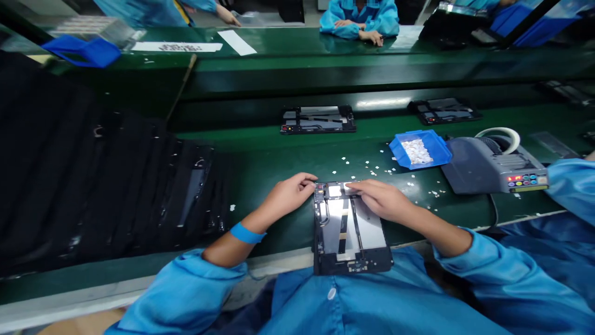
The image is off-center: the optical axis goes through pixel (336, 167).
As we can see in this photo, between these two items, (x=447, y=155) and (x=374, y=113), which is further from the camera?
(x=374, y=113)

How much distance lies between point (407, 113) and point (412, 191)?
1.250 feet

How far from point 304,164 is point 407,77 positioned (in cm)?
85.0

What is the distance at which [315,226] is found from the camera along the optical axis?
0.33 m

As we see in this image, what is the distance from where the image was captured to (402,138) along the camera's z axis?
449 mm

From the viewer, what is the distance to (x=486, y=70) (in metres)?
0.86

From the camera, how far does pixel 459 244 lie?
25.2 cm

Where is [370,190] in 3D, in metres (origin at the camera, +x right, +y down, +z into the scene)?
(0.064, 0.057, 0.277)

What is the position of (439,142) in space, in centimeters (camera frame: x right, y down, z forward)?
(29.5, -9.5, 42.2)

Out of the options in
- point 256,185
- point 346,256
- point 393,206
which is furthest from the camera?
point 256,185

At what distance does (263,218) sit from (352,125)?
0.42 metres

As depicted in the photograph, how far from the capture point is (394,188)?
28.0 centimetres

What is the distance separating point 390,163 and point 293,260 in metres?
0.40

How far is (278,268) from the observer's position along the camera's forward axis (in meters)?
0.31

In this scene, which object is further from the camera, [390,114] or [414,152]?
[390,114]

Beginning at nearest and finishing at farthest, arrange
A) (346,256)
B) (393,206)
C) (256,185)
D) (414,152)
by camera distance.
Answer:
(393,206) → (346,256) → (256,185) → (414,152)

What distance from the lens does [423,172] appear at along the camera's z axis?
17.41 inches

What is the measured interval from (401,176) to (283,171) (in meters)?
0.34

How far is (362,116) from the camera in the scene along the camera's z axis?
52.6 centimetres

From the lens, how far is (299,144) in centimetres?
44.6

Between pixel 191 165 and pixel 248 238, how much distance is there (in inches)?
8.30

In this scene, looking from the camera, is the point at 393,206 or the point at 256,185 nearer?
the point at 393,206

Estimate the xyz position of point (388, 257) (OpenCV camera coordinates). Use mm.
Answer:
(110, 247, 308)
